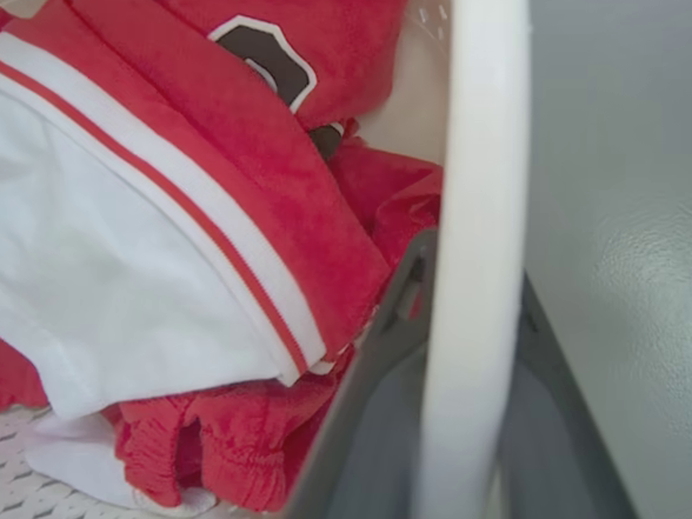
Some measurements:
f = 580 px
Query: Please report the distance between the lens and point x=130, y=512.
Result: ~19.8 cm.
Query: Tell me if point x=65, y=517 is beyond 50 cm from the camera. Write 1 for yes and 0 for no.
Result: 0
Query: What's the depth to point x=82, y=55?
Result: ~18.4 cm.
Query: In this image, is point x=261, y=139 over 45 cm away from the camera? Write 1 for yes and 0 for no.
Result: 0
Query: Judge whether point x=267, y=198 lies more than 10 cm away from the camera. Write 1 for yes and 0 for no.
Result: 1
Query: Point x=295, y=171 is how far from the camera?
Result: ~18.7 cm.
Query: Please report the distance between the lens and point x=187, y=0.
Result: ~18.9 cm.
Query: How much distance lies between point x=65, y=517 and point x=295, y=171, point to point?
Result: ~12.8 cm.
